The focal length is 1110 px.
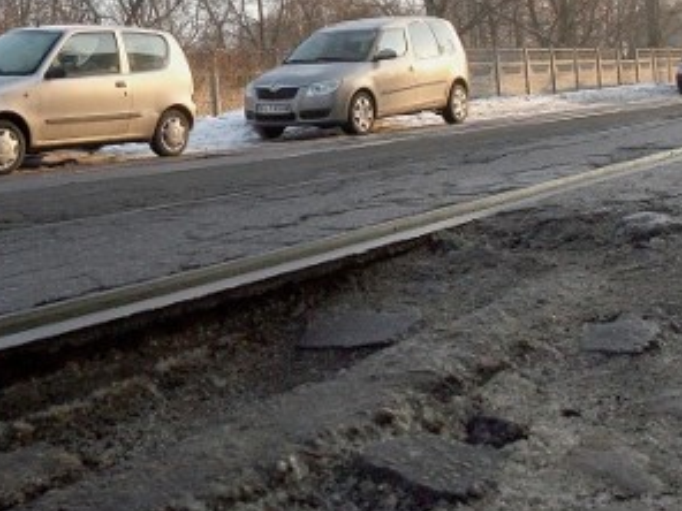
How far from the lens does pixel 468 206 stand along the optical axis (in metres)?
6.24

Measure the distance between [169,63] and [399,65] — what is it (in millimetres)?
4257

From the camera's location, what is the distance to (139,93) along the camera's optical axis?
13.3 m

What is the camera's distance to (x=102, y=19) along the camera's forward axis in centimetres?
2594

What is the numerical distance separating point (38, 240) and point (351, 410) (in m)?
3.28

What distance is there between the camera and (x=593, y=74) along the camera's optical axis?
126 feet

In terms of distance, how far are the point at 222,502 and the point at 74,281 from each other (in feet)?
7.33

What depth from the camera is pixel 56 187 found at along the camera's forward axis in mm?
8725

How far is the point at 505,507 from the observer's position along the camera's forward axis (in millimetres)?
2316

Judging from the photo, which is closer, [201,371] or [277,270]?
[201,371]

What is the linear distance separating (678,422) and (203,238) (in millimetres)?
3100

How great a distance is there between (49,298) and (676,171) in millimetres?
4863

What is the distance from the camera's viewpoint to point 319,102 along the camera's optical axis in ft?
50.8

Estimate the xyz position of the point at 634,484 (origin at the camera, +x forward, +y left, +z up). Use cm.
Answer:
(242, -62, -48)

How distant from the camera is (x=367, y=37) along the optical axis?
16.6 metres

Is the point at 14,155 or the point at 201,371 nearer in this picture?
the point at 201,371

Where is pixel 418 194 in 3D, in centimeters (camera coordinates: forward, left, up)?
(706, -49, 39)

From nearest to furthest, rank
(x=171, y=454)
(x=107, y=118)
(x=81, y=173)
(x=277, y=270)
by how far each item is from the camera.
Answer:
(x=171, y=454) → (x=277, y=270) → (x=81, y=173) → (x=107, y=118)

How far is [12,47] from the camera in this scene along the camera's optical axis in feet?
41.2

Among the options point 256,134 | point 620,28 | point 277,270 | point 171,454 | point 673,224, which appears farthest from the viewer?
point 620,28

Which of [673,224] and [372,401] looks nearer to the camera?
[372,401]

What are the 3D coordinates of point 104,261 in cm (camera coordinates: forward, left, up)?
(485, 104, -2)

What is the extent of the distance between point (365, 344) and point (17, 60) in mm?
9783
